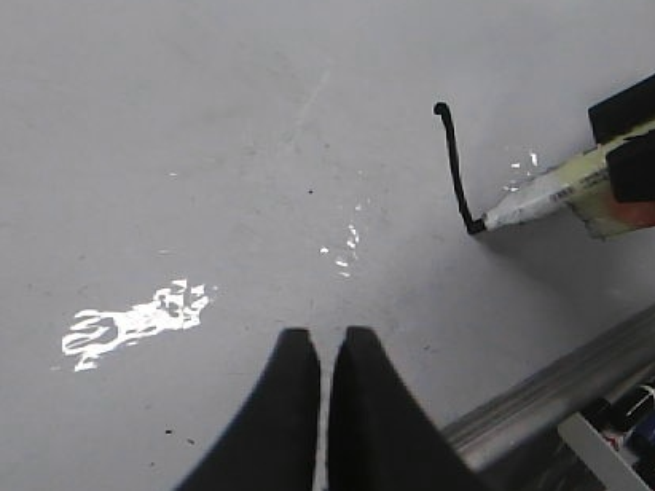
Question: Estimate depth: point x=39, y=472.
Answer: 21.6 centimetres.

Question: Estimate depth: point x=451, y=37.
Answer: 29.0 centimetres.

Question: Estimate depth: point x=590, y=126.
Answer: 32.5 centimetres.

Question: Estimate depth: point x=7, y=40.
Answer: 21.4 centimetres.

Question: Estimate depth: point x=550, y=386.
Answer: 30.8 centimetres.

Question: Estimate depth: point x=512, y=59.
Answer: 30.4 centimetres.

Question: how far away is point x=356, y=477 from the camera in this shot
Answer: 8.3 centimetres.

